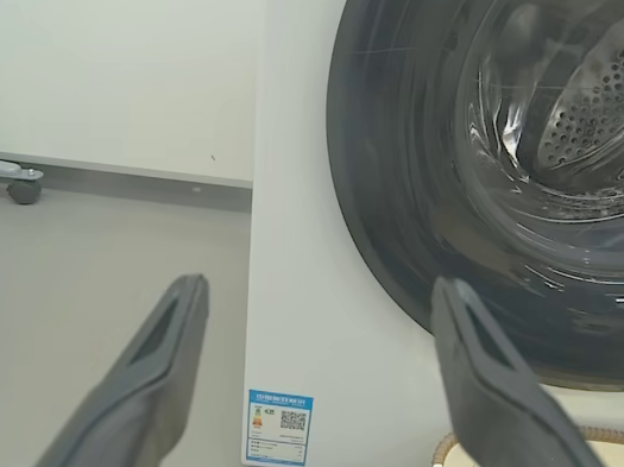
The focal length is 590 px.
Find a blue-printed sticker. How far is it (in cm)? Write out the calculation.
Pixel: (278, 421)
Edge pixels: (246, 425), (309, 432)
Span in pixels = √((309 − 246)² + (432 − 425)²) = 63 px
Physical span ≈ 6.3 cm
Distance = focal length × physical span / span in pixels = 590 × 6.3 / 63 = 59.0 cm
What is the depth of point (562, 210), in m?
0.51
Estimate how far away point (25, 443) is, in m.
0.64
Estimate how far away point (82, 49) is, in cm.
99.0
